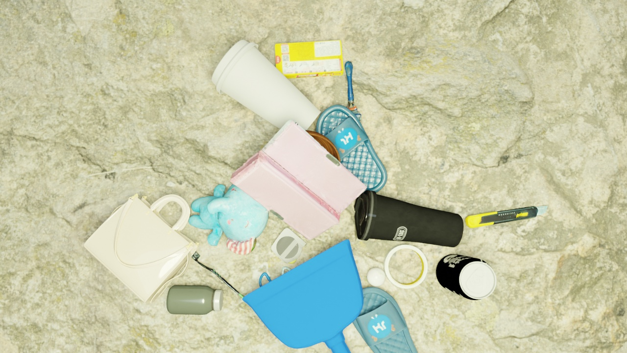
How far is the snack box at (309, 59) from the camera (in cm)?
101.7
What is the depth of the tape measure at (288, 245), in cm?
97.8
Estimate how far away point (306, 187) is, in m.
0.87
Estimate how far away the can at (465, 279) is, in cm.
91.4
